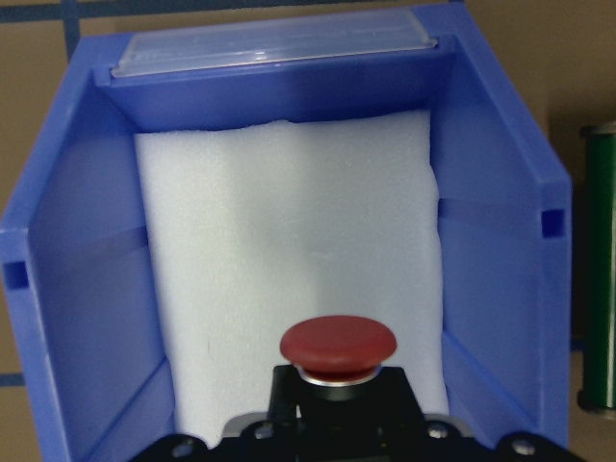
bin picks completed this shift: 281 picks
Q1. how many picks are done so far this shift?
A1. 281 picks done

Q2. For this image, determine the depth of the red cap at (337, 346). Report lengths in inches. A rough figure will do. Tell me briefly.
A2. Around 6 inches.

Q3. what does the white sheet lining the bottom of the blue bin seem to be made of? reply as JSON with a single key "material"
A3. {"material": "foam"}

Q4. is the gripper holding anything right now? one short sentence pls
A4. No, it doesn't appear to be holding anything.

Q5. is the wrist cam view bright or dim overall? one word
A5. Dim

